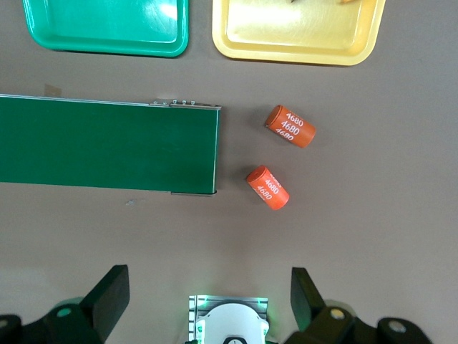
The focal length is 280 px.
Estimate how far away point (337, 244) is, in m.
0.630
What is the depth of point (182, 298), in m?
0.690
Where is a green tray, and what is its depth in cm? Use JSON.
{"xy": [150, 28], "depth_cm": 45.6}
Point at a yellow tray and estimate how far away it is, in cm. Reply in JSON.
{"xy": [303, 31], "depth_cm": 46.1}
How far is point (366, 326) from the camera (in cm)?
10.5
